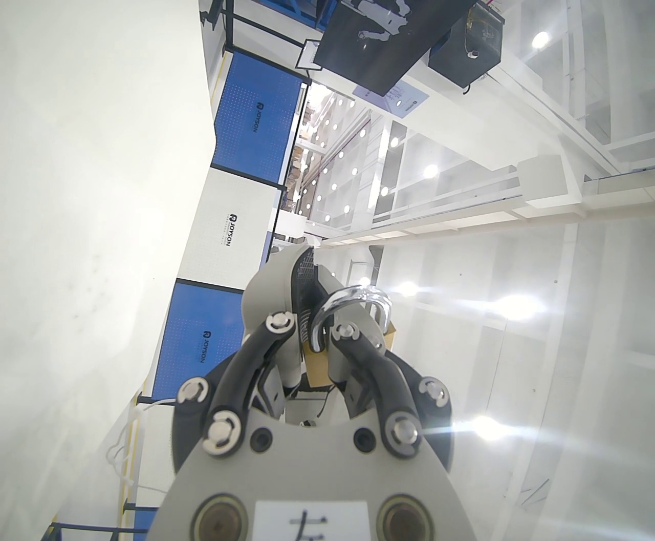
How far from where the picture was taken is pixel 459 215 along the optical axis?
18.009 ft

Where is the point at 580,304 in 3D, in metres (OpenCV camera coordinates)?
(4.790, 0.608, 4.138)

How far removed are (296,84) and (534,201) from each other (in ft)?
13.13

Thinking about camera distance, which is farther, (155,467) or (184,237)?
(155,467)

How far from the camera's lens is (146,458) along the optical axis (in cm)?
321.6

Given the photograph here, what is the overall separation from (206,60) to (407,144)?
7.67 metres

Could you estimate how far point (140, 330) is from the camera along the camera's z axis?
0.40 meters

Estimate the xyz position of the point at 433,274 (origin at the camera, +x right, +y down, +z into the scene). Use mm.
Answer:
(3325, 102, 6997)

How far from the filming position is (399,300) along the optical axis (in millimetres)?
7871

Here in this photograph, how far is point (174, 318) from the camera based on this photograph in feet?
9.76

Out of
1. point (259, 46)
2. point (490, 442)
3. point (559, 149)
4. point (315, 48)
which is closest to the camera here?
point (315, 48)

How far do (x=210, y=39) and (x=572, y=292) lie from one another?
21.895 feet

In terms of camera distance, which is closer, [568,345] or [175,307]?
[175,307]

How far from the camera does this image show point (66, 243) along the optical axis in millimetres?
166

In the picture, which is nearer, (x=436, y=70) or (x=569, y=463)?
(x=436, y=70)

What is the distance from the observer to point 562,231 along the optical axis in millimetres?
4522

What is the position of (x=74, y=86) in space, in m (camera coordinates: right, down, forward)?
(-0.143, -0.108, 0.128)

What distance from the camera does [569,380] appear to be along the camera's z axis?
4.04 meters

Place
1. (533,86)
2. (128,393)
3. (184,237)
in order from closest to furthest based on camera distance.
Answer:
(128,393), (184,237), (533,86)

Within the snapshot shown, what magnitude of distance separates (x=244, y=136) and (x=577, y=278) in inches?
240.92

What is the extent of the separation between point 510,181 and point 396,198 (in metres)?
3.53

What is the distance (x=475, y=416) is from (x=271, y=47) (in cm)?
752.7

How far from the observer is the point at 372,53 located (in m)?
1.96
